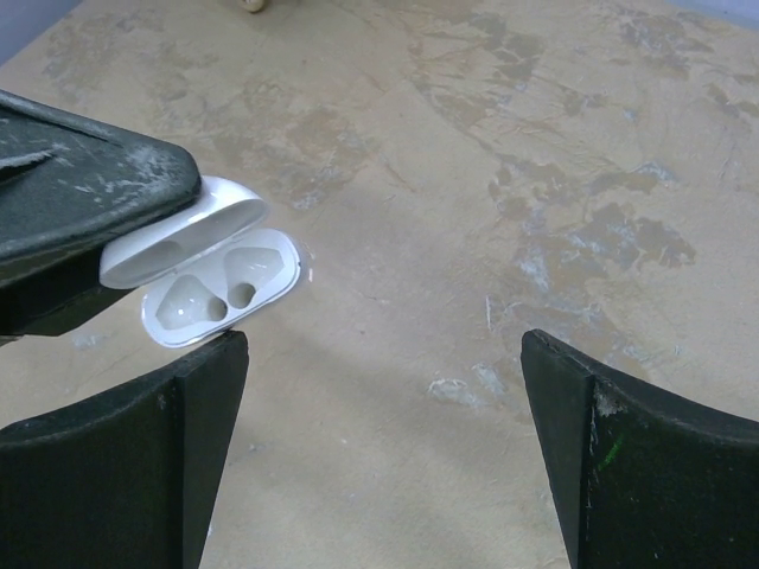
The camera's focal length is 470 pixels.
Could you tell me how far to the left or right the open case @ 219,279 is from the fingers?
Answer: Left 4.5 cm.
